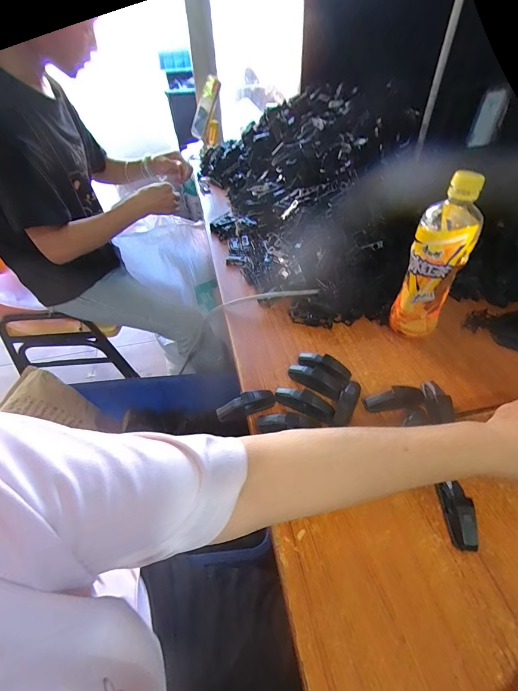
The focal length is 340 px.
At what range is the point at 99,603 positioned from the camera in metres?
0.21

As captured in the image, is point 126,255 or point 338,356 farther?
point 126,255

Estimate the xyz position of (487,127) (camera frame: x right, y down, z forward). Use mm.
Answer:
(428, -407, 627)

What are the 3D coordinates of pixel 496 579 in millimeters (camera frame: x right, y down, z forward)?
(207, 205, 293)

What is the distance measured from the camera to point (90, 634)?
0.655ft

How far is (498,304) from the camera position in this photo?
1.815ft

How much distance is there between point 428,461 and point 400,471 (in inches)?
0.96

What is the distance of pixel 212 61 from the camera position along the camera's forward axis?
132.3cm

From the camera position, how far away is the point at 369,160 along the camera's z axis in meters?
0.65

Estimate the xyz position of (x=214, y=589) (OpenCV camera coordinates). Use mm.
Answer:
(-51, 280, 385)

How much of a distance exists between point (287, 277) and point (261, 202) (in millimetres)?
289

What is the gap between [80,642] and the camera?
0.19m

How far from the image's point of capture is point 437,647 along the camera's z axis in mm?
263

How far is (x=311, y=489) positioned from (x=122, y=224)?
0.74 metres

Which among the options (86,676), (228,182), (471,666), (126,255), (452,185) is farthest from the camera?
(228,182)

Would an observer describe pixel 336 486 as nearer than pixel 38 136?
Yes

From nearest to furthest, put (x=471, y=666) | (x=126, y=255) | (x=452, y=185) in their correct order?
(x=471, y=666) < (x=452, y=185) < (x=126, y=255)

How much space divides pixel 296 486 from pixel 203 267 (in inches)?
33.18

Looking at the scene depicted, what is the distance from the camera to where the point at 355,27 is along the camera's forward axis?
2.819 feet

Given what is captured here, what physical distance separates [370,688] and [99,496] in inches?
10.04

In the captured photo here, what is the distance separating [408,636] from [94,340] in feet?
3.07

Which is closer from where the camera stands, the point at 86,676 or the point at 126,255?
the point at 86,676

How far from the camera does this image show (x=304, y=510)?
274mm
